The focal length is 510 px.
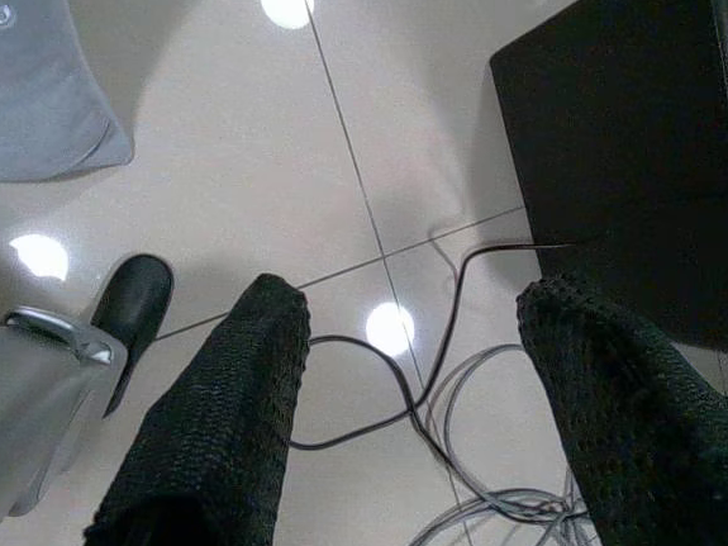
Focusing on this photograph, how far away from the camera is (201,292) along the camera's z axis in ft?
2.100

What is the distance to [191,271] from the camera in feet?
2.083

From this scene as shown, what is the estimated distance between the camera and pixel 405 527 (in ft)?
2.433

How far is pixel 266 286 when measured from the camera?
9.3 cm

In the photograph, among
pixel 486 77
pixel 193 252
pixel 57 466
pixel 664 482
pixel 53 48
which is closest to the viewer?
pixel 664 482

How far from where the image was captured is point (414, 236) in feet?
2.346

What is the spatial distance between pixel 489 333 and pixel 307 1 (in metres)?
0.526

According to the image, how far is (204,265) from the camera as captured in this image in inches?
25.13

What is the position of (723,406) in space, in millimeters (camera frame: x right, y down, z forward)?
(45, 17, 63)

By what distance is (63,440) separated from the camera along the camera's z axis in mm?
275

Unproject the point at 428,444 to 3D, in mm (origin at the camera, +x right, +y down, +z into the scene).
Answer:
(93, 248, 737)

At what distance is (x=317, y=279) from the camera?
0.680 metres

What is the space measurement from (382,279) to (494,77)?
1.145ft

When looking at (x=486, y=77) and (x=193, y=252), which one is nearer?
(x=193, y=252)

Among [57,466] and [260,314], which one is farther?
[57,466]

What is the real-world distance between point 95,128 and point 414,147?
0.396 metres

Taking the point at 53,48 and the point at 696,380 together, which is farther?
the point at 53,48

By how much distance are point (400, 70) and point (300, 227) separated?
0.851 ft

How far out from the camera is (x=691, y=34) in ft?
1.489

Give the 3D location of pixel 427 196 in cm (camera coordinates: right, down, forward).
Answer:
(8.9, -10.8, 71.8)

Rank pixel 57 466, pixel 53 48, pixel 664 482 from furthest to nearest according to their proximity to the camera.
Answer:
1. pixel 53 48
2. pixel 57 466
3. pixel 664 482

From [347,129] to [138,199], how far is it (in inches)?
10.92

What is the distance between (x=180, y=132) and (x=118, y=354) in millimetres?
367
